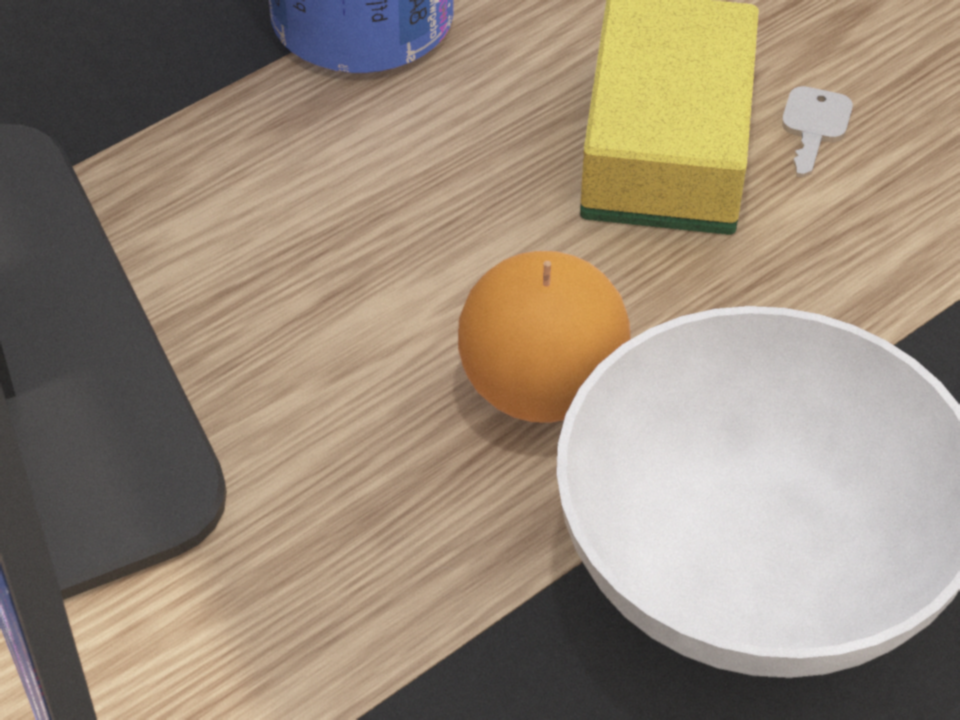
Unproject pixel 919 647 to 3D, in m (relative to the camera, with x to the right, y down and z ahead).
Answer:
(0.144, 0.094, 0.652)

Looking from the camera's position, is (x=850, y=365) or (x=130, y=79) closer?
(x=850, y=365)

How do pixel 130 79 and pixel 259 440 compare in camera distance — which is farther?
pixel 130 79

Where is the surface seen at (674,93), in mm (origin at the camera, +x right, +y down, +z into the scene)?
(74, -102, 760)

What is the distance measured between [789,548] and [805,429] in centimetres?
4.5

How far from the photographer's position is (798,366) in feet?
2.255

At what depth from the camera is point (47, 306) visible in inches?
28.67

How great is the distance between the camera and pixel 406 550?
674 mm

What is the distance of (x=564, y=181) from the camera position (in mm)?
784

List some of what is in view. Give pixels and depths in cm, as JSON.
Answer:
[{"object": "sponge", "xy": [670, 115], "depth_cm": 75.3}, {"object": "key", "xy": [815, 122], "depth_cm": 80.1}]

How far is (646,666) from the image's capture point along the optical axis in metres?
0.647

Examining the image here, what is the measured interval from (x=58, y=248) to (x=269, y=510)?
14.1 centimetres

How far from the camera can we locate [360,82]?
819 mm

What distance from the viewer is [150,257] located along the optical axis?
0.757 m

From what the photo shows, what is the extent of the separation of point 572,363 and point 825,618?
0.388ft

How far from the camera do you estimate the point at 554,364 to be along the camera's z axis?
26.33 inches

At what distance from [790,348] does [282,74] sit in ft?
0.849
